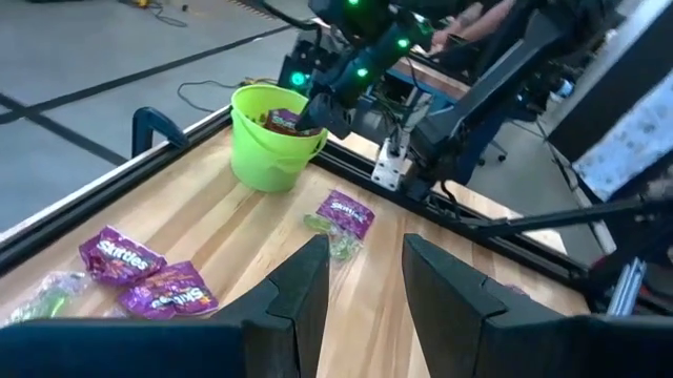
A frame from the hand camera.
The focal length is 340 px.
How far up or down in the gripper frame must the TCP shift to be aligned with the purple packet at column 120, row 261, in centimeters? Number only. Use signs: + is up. -13.6
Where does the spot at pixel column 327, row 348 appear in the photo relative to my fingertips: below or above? below
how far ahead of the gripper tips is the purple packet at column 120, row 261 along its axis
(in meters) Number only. 0.213
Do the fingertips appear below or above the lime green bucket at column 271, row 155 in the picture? below
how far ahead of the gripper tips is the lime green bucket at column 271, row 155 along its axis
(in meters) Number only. 0.367
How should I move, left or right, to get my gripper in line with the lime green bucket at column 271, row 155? left
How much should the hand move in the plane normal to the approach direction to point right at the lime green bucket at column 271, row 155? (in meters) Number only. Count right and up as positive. -0.105, -0.060
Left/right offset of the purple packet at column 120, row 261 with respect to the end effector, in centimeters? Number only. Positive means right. -24.2
